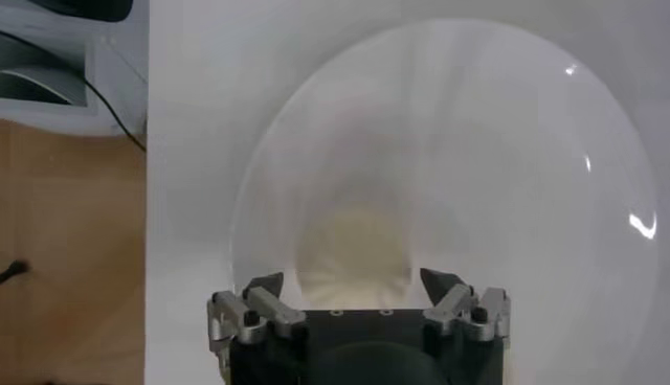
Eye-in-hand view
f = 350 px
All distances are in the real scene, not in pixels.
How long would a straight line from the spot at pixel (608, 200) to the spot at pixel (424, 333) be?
A straight line from the spot at pixel (608, 200) to the spot at pixel (424, 333) would be 217 millimetres long.
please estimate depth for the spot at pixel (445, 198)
The depth of the spot at pixel (445, 198) is 254 millimetres.
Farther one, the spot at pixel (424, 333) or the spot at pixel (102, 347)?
Between the spot at pixel (424, 333) and the spot at pixel (102, 347), the greater distance from the camera belongs to the spot at pixel (102, 347).
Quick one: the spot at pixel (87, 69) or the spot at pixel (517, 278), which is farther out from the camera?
Seen from the camera, of the spot at pixel (517, 278) and the spot at pixel (87, 69) the further one is the spot at pixel (87, 69).
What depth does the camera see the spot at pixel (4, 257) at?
The range from the camera to the spot at pixel (4, 257) is 942 millimetres.
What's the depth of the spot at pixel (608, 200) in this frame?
Seen from the camera, the spot at pixel (608, 200) lies at a depth of 266 millimetres.
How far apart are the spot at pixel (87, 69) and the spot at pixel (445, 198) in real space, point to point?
The vector from the spot at pixel (87, 69) to the spot at pixel (445, 198) has a length of 767 millimetres.
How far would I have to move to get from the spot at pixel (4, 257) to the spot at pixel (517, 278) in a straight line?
Taking depth into account, the spot at pixel (4, 257) and the spot at pixel (517, 278) are 1253 millimetres apart.
